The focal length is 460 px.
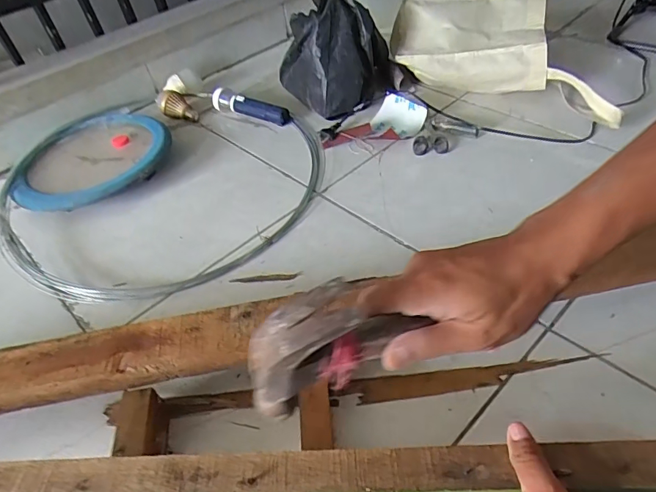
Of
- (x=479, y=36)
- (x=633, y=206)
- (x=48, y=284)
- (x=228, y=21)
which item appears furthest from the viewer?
(x=228, y=21)

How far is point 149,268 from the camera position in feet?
2.234

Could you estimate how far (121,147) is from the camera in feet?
2.798

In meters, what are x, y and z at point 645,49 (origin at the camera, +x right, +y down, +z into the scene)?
(0.676, -0.418, 0.983)

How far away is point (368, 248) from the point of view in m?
0.683

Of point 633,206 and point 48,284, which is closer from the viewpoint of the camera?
point 633,206

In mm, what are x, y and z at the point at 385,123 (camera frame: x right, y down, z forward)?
(111, -239, 896)

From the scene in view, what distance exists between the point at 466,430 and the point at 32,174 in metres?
0.848

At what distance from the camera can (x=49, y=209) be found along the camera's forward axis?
74.6cm

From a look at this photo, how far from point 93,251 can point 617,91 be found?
3.195 feet

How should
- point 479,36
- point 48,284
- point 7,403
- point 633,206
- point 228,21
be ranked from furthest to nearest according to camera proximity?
point 228,21 > point 479,36 > point 48,284 > point 7,403 > point 633,206

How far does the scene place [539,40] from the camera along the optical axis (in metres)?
0.843

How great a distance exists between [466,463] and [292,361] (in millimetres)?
207

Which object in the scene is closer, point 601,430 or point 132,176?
point 601,430

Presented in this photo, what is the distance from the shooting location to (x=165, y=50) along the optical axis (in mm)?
1011

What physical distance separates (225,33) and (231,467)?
44.51 inches

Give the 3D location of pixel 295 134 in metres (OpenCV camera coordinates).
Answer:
(-0.064, -0.217, 0.898)

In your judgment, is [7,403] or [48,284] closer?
[7,403]

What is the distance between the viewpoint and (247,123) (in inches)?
37.44

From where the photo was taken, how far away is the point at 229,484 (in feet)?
1.191

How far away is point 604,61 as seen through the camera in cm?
93.4

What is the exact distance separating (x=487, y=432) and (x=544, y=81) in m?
0.682

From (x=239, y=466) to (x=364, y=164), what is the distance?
561 millimetres
